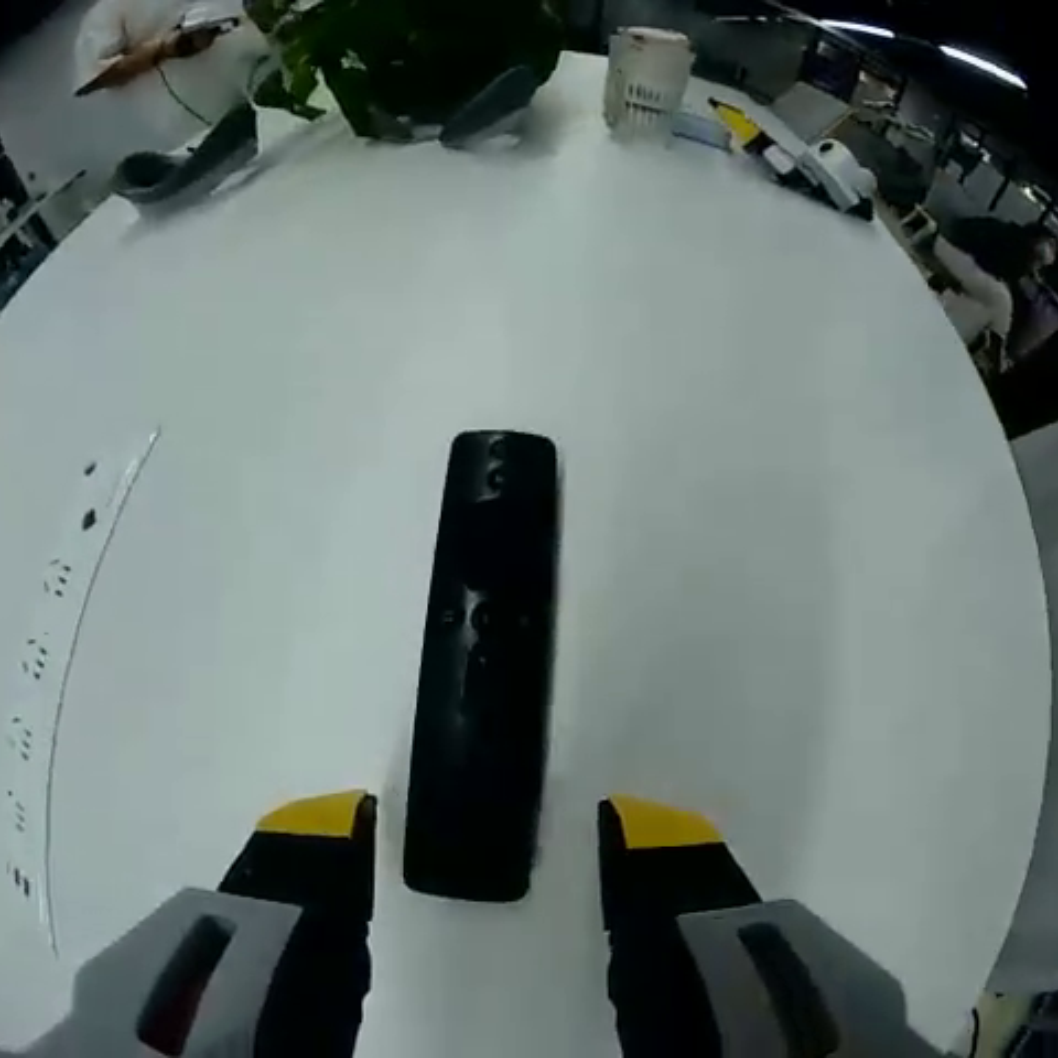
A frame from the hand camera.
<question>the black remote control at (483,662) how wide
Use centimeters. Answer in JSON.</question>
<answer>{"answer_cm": 3.7}</answer>
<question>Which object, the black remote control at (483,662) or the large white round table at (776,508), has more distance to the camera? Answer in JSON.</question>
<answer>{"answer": "large white round table"}</answer>
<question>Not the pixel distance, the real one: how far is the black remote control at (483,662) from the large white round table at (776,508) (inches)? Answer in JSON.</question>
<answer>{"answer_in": 5.3}</answer>
